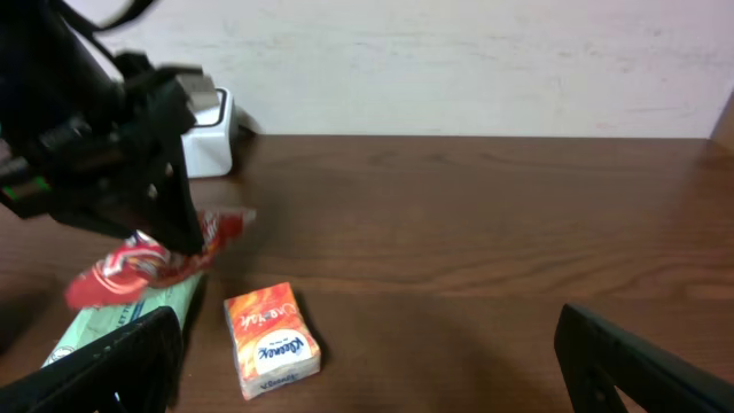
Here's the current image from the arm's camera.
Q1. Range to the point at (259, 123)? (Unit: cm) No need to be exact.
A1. 59 centimetres

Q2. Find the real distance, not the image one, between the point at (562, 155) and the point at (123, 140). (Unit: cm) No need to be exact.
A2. 54 centimetres

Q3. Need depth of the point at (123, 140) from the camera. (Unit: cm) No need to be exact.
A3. 17 centimetres

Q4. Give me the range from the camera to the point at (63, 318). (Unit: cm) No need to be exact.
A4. 30 centimetres

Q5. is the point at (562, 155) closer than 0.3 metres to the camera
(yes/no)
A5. No

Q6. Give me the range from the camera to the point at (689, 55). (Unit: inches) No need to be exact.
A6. 20 inches

